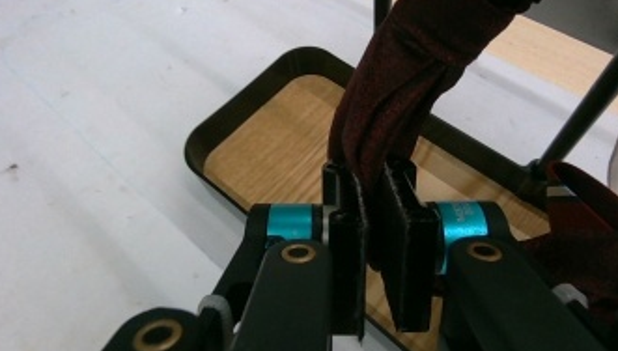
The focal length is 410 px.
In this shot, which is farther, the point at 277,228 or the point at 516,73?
the point at 516,73

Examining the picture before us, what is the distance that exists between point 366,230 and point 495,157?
128 millimetres

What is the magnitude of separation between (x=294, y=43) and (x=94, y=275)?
180 millimetres

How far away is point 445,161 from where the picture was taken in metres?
0.202

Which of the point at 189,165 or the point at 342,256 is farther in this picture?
the point at 189,165

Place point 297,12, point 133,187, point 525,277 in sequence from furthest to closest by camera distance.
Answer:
1. point 297,12
2. point 133,187
3. point 525,277

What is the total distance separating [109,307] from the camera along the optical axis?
0.645 ft

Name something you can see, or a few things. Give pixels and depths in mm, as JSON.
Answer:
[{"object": "cloth", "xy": [402, 71], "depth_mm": 88}, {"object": "tray", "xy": [273, 150], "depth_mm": 221}]

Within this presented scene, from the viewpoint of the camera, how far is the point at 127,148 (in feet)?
0.792

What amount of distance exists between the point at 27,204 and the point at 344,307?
0.220 meters

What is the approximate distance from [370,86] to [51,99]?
25.5cm

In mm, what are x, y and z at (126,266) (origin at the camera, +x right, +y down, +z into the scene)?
(-92, 45, 206)

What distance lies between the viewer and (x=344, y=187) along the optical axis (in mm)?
98

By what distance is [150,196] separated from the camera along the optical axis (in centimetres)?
22.3

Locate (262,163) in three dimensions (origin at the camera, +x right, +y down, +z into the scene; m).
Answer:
(-0.025, -0.006, 0.217)

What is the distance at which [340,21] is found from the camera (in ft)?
0.895

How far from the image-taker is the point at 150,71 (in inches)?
10.69

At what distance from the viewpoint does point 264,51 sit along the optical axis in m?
0.269
